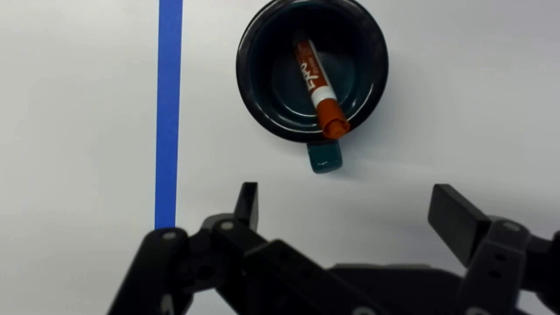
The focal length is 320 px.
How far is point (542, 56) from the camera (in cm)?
27.9
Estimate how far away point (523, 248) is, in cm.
10.1
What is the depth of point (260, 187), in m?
0.332
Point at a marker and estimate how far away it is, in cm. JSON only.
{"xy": [333, 123], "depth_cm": 20.9}
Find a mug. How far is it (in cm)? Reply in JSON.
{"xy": [341, 27], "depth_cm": 23.9}
